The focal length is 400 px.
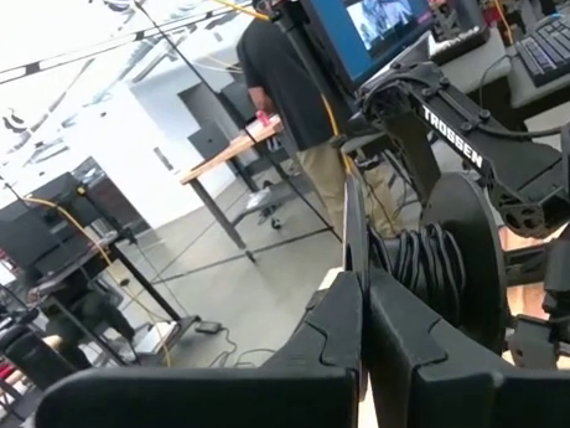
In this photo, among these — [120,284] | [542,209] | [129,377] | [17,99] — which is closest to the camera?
[129,377]

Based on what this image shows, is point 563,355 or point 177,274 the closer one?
point 563,355

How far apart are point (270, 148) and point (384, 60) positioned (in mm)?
2740

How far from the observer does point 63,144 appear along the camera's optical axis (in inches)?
206.63

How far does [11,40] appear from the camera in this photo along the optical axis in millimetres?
3686

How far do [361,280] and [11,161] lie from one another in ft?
18.842

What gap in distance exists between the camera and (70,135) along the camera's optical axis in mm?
5299

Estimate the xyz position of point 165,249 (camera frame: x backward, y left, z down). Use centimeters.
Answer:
(-542.1, 153.7, 47.0)

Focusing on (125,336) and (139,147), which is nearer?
(125,336)

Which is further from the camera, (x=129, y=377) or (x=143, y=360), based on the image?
(x=143, y=360)

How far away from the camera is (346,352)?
6.0 centimetres

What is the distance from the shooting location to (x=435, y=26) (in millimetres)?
1276

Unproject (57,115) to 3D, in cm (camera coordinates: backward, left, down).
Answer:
(-522.7, 277.0, -120.3)

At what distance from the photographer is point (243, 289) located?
3.312 m

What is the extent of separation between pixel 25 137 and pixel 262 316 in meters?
3.990

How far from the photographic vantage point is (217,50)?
5.590m

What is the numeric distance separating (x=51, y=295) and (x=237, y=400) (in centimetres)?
303.0

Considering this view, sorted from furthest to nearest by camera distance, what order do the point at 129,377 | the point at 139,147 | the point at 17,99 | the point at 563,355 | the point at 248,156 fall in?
the point at 139,147, the point at 17,99, the point at 248,156, the point at 563,355, the point at 129,377

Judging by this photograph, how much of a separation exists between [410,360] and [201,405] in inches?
1.55

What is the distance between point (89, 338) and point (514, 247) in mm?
2845

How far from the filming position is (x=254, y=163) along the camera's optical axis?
392.9 centimetres

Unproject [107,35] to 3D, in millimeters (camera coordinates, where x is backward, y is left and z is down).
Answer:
(-4303, 1801, -1826)

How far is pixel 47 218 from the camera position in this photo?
2.609 metres
